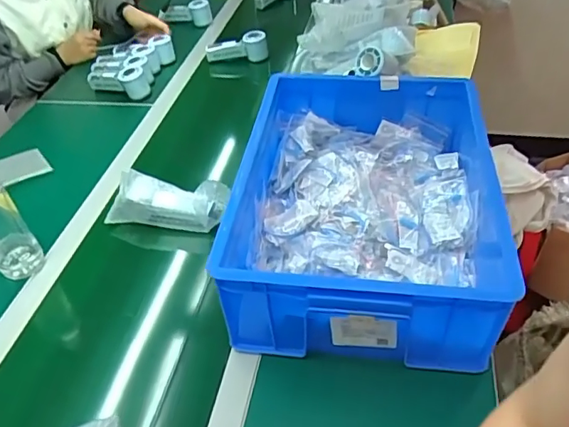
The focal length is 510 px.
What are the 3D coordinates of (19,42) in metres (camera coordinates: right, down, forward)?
(-0.645, -0.417, 1.254)

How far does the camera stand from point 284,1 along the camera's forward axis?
153.7 cm

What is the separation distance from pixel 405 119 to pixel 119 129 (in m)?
0.71

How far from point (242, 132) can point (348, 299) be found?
1073 mm

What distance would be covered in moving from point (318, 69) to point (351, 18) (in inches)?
4.60

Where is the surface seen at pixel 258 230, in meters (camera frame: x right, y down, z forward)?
(-0.038, 0.025, 0.740)

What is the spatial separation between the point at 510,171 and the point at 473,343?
56.3 centimetres

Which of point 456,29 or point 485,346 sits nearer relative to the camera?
point 485,346

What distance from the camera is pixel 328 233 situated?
2.460 ft

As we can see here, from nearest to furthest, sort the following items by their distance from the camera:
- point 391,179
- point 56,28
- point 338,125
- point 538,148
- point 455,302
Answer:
point 455,302 → point 391,179 → point 338,125 → point 56,28 → point 538,148

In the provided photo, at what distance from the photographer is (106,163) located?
4.493ft

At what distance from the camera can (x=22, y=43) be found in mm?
1259

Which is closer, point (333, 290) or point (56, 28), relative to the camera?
point (333, 290)

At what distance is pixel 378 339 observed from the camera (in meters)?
0.63

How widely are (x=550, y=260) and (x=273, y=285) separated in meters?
0.94

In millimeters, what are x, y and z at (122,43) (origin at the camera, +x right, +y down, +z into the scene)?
(-417, -440, 1322)

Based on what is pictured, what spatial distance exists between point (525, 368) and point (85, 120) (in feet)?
3.60

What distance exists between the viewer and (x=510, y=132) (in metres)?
1.85

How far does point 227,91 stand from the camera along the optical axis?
1.39 metres

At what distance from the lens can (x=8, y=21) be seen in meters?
1.21

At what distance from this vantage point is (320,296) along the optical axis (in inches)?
21.98

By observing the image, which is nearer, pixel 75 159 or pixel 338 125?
pixel 338 125

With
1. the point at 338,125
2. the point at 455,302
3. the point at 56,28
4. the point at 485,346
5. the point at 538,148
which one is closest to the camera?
the point at 455,302
